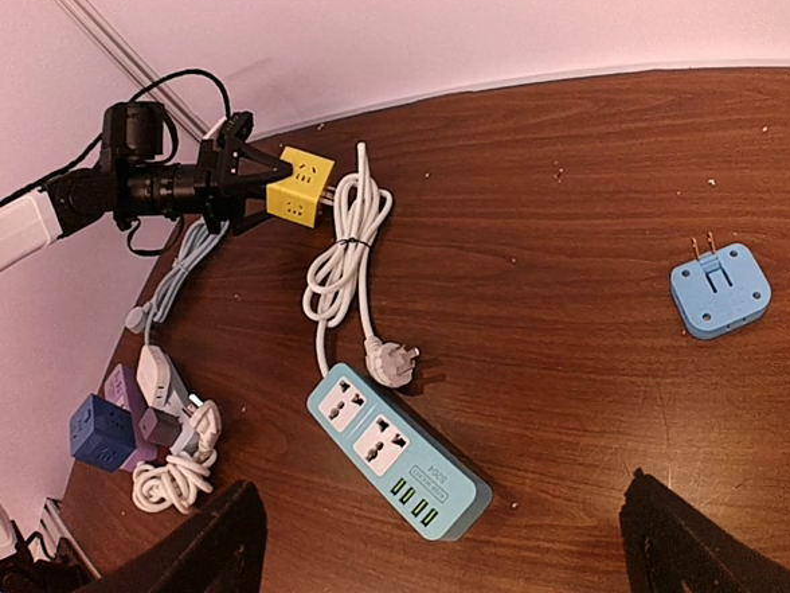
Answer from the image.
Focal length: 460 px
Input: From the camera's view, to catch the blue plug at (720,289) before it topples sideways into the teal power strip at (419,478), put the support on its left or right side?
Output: left
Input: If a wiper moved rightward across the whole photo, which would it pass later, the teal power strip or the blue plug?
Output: the blue plug
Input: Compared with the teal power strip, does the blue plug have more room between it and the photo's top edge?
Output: no
